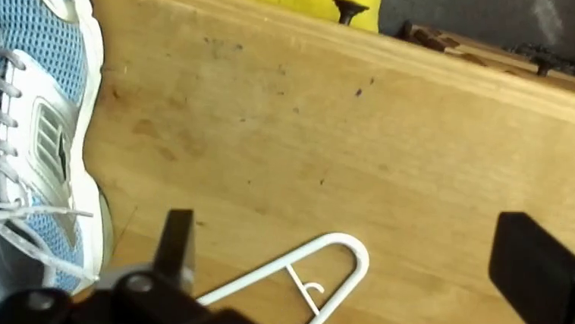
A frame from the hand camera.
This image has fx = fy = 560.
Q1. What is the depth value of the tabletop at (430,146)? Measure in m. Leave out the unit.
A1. 0.387

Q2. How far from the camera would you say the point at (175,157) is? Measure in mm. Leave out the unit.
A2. 406

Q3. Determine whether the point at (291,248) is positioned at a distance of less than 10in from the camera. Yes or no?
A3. no

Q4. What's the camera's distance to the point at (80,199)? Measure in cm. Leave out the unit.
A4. 38.6

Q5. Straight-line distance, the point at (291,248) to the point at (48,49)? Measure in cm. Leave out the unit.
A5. 22.0

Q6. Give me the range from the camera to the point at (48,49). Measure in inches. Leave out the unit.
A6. 13.2

